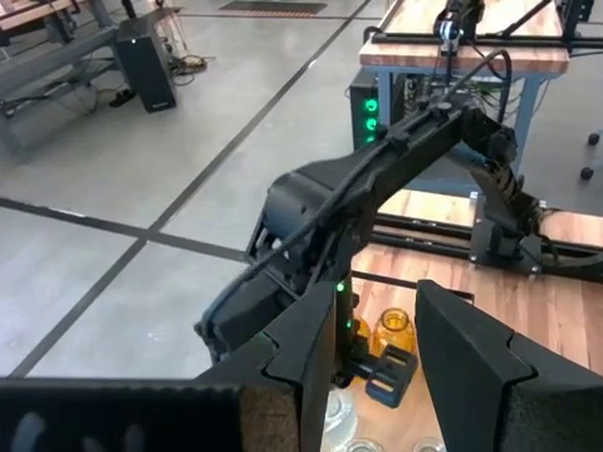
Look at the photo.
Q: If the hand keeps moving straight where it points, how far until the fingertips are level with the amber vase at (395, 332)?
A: It's 34.6 cm.
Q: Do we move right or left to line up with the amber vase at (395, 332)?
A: Right, no doubt.
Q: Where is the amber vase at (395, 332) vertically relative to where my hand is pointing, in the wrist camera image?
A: A correction of 24.4 cm down.
